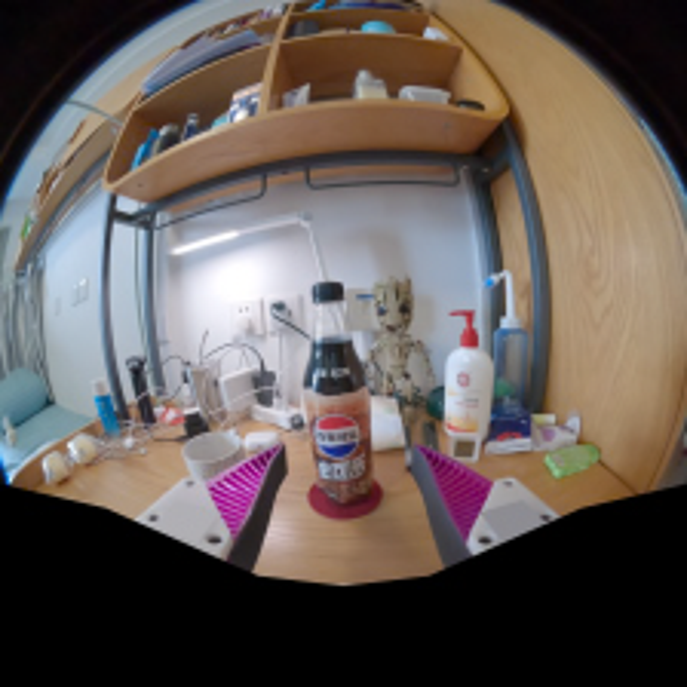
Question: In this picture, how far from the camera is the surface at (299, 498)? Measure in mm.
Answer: 284 millimetres, roughly.

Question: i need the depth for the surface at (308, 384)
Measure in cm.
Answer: That's 23.8 centimetres.

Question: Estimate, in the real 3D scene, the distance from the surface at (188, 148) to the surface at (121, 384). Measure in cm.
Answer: Best guess: 52.2 centimetres.

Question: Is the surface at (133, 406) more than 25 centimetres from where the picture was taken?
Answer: Yes.

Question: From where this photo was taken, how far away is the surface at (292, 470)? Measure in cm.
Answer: 34.5 centimetres.

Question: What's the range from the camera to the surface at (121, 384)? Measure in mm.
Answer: Around 451 millimetres.

